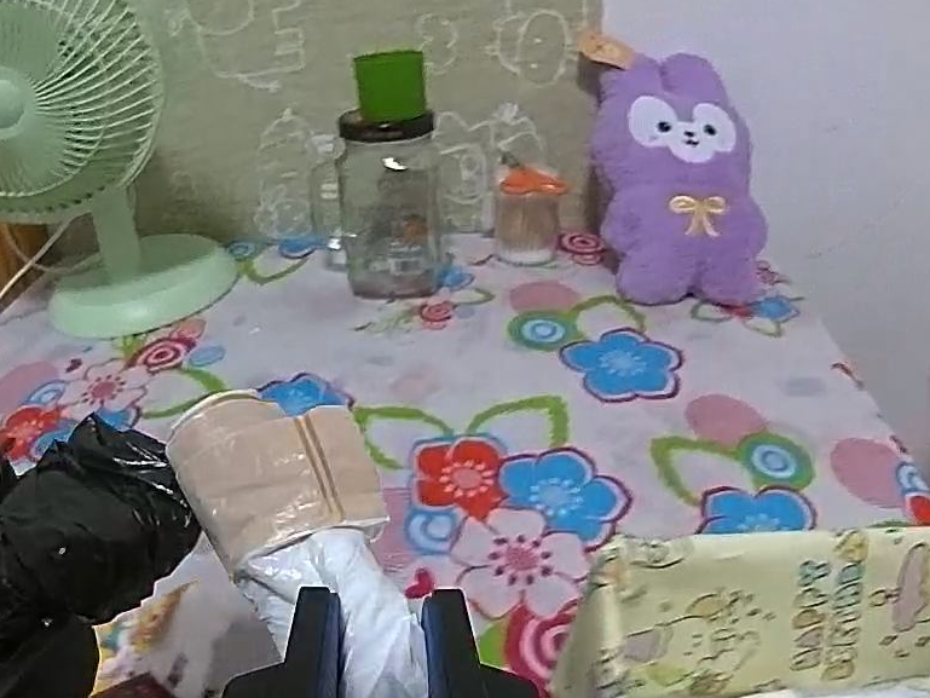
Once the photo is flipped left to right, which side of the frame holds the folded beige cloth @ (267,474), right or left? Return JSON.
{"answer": "right"}
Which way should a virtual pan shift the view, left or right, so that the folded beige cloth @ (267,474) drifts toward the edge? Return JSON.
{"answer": "right"}
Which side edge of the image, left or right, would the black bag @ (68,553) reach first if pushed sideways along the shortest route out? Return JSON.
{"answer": "left"}
